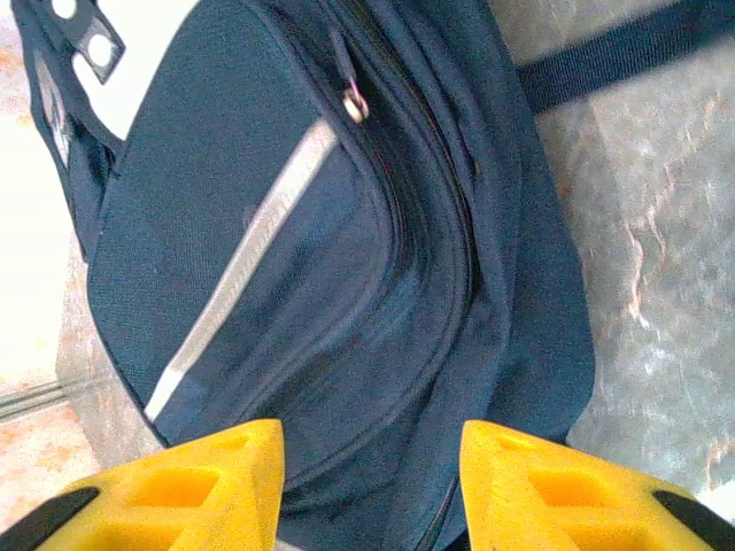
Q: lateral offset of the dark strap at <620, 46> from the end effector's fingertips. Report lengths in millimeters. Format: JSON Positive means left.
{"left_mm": -101}
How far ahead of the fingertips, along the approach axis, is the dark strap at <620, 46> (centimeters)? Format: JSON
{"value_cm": 13.5}
